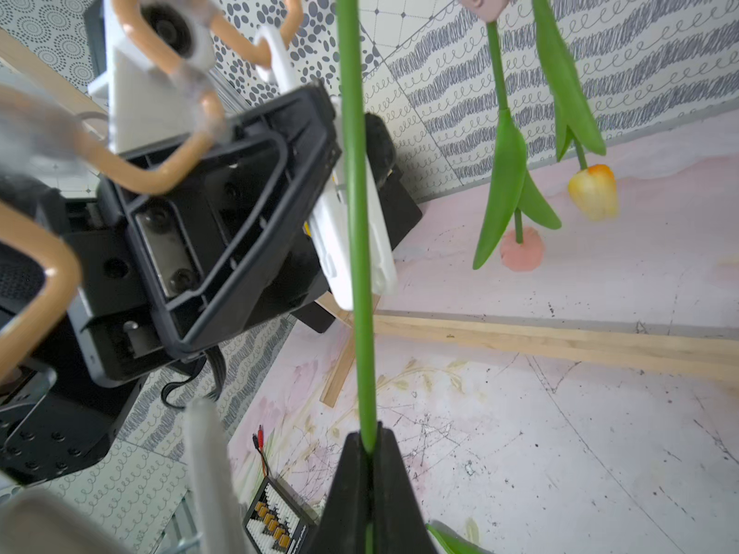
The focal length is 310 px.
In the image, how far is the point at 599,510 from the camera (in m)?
0.246

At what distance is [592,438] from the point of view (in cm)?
27.2

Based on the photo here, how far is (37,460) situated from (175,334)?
15.8 centimetres

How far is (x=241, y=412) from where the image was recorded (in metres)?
0.736

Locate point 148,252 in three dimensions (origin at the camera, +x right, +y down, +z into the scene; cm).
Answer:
(-7.5, -0.8, 10.4)

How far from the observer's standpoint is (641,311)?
0.990 ft

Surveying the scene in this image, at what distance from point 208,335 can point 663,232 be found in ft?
1.411

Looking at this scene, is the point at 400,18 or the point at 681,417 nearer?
the point at 681,417

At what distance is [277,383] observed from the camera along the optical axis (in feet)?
2.197

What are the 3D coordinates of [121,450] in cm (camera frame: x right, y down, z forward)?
(-47.6, 30.9, 59.2)

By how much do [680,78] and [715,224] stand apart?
20.3 centimetres

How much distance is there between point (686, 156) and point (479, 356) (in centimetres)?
31.7

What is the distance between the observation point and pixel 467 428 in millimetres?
349

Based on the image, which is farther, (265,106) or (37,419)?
(37,419)

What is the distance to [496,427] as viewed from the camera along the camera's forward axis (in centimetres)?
32.9

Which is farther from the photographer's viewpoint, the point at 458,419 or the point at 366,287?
the point at 458,419

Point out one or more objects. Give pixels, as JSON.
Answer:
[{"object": "pink tulip", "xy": [520, 250]}, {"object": "yellow tulip", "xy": [594, 192]}]

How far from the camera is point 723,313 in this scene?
10.33 inches
